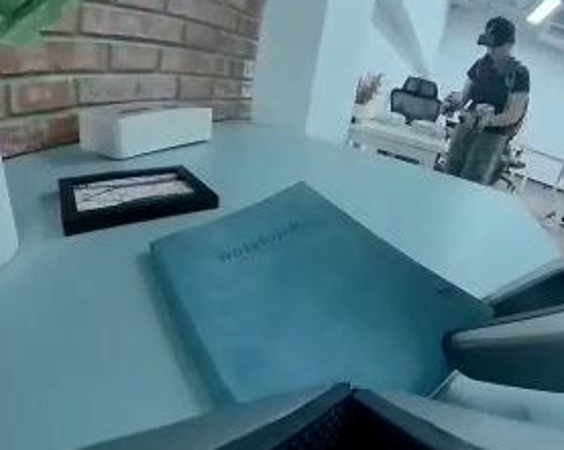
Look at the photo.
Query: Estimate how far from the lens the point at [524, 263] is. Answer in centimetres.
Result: The depth is 30.9cm.
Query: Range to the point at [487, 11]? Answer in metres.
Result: Its depth is about 3.577m.
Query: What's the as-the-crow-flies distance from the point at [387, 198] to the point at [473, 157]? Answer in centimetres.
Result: They're about 151.8cm apart.
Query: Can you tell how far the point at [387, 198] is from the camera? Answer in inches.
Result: 17.8in from the camera.
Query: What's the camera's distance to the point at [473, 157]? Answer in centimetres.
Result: Maybe 157.2cm.
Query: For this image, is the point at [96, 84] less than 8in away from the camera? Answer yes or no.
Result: No
